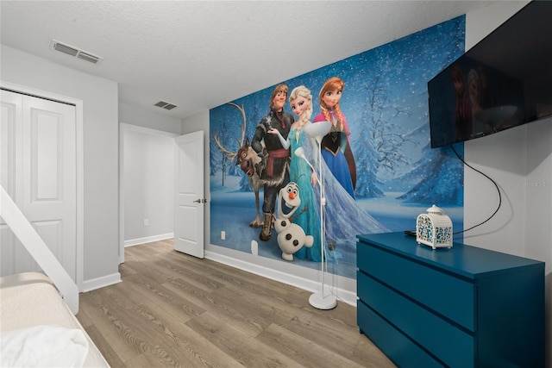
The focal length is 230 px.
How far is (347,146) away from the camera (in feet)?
7.54

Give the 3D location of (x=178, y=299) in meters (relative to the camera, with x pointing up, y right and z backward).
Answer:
(-1.16, -0.98, -2.28)

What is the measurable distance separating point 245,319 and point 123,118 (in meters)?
3.26

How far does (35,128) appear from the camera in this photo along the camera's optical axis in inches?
88.1

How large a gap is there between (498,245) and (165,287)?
9.97 ft

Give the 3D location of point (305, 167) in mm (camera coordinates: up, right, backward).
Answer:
(186, 339, -2596)

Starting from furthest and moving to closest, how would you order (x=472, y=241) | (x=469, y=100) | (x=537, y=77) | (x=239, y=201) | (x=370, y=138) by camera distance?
(x=239, y=201)
(x=370, y=138)
(x=472, y=241)
(x=469, y=100)
(x=537, y=77)

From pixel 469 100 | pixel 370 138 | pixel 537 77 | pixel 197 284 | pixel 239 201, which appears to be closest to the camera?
pixel 537 77

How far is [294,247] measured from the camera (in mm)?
2633

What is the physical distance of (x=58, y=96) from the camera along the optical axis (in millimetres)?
2354

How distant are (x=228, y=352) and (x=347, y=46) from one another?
2657 mm

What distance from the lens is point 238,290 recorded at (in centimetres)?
252

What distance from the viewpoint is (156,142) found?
4.81 metres

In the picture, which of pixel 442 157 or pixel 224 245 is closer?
pixel 442 157

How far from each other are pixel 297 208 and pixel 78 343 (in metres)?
2.19

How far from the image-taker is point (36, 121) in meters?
2.24

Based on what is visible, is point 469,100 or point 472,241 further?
point 472,241

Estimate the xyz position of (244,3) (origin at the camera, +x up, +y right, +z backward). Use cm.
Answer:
(124, -22, -157)

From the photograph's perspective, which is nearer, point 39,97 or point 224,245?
point 39,97

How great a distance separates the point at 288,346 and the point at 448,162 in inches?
71.7

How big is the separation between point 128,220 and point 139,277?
197cm

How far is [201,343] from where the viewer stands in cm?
165

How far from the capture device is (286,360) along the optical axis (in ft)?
4.90
